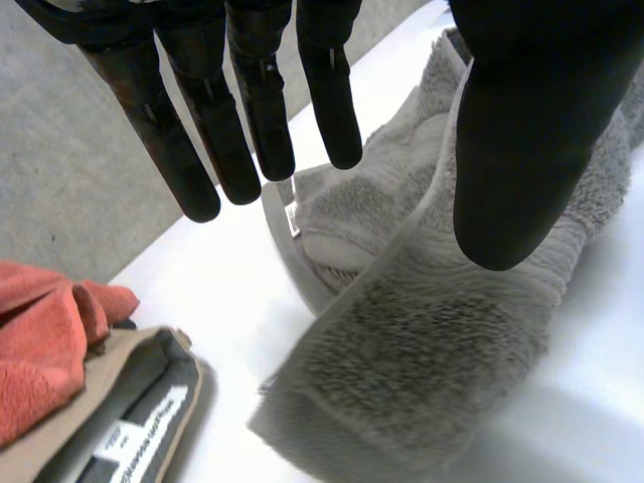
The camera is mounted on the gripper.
- the spot at pixel (134, 447) or the spot at pixel (267, 259) nearer camera: The spot at pixel (134, 447)
- the spot at pixel (144, 266) or the tan garment near (75, 407) nearer camera: The tan garment near (75, 407)
- the spot at pixel (76, 257) or the white label near (149, 424) nearer camera: The white label near (149, 424)
